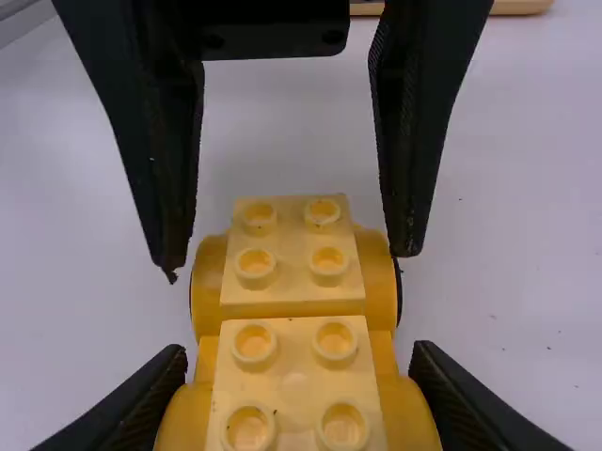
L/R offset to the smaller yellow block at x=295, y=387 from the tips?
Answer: Left by 0.2cm
